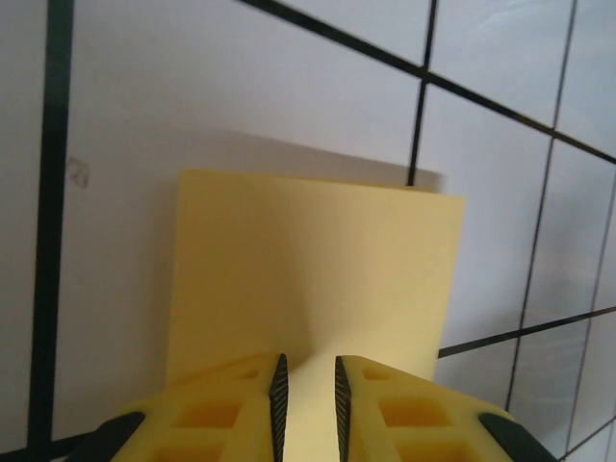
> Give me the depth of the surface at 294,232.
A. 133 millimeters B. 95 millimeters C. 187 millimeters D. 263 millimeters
B
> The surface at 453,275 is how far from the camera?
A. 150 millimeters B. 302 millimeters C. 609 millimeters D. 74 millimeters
A
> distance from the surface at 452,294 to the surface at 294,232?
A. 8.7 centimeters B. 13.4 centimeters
A
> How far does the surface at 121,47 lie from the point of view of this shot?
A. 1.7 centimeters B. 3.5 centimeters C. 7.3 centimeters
C
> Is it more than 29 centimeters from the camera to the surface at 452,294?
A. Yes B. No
B
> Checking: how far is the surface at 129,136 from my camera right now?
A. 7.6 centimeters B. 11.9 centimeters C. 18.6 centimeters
A
